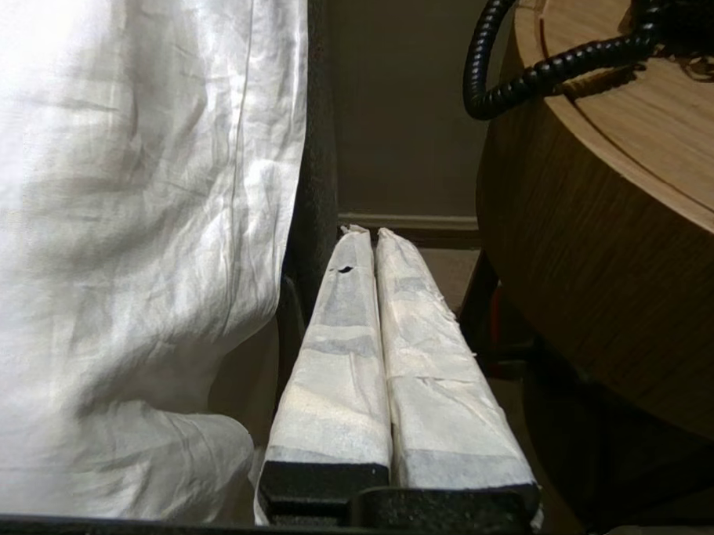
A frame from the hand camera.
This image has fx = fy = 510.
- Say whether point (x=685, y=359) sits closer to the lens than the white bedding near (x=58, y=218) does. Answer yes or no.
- no
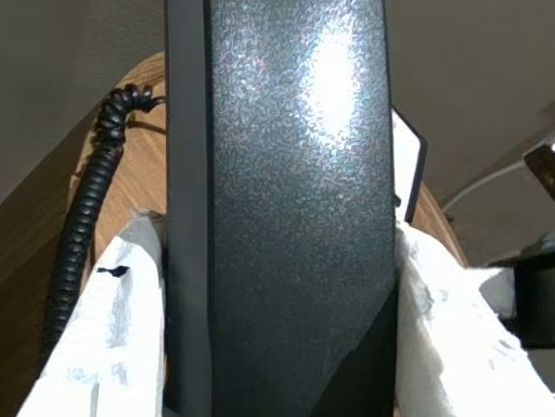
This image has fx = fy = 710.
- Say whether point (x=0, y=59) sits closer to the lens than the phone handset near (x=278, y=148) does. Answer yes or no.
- no
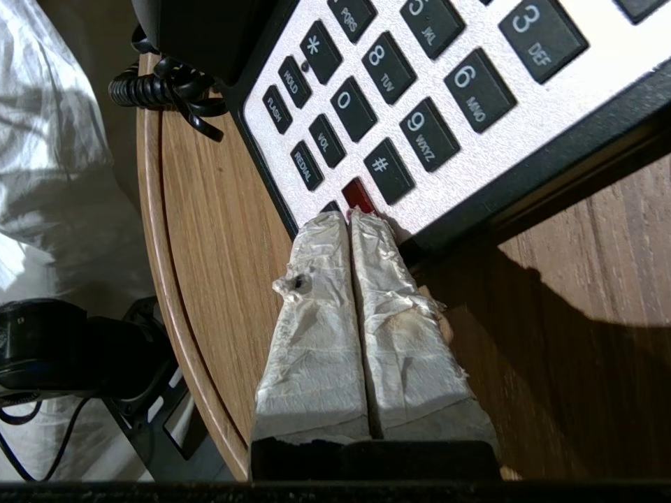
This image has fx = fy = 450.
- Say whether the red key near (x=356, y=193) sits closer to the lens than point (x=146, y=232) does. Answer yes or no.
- yes
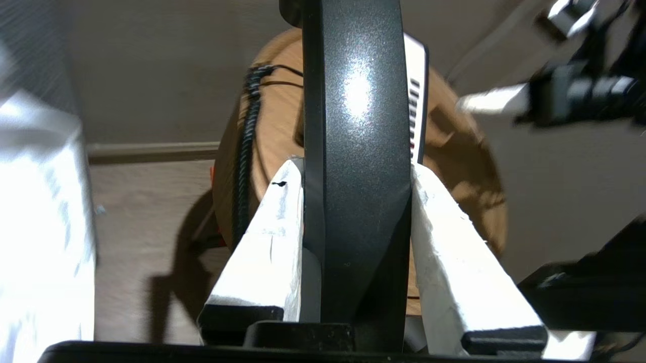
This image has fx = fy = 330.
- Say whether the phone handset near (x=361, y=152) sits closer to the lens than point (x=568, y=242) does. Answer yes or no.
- yes
